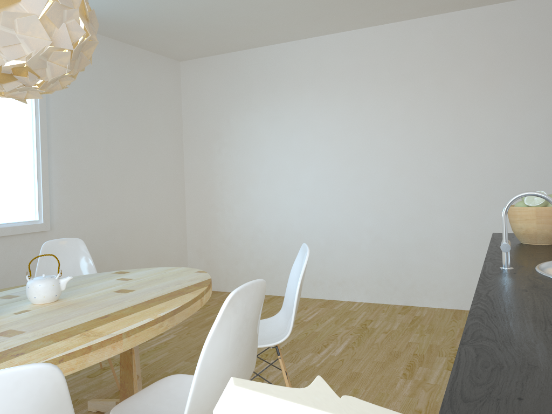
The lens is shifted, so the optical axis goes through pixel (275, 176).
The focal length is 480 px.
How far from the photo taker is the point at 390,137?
181 inches

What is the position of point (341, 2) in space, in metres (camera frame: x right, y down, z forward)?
(0.55, -1.46, 4.00)

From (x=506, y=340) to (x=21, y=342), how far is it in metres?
1.48

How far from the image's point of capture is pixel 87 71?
4417 millimetres

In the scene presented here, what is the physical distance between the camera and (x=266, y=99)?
204 inches

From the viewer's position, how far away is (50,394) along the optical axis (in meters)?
0.92

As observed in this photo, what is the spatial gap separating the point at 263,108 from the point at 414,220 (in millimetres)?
1980

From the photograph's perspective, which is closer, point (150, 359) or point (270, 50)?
point (150, 359)

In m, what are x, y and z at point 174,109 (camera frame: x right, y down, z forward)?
(-1.18, -0.79, 5.56)

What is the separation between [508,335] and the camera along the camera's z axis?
787 mm

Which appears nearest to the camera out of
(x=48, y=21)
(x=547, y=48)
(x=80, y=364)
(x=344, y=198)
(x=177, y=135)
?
(x=80, y=364)

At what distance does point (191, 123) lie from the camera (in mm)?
5616

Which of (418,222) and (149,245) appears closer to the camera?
(418,222)

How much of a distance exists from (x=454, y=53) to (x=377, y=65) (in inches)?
27.8

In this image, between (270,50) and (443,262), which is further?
(270,50)

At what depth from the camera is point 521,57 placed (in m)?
4.09

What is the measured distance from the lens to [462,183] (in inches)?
170

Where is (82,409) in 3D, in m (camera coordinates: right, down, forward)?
(-1.07, 1.29, 2.65)

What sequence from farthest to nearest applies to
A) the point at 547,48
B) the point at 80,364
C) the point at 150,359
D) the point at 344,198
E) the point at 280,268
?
the point at 280,268, the point at 344,198, the point at 547,48, the point at 150,359, the point at 80,364

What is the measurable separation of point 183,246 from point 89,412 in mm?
3014

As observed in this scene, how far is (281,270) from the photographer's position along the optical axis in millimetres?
5113

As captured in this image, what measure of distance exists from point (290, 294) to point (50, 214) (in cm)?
247

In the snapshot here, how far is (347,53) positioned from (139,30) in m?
2.03
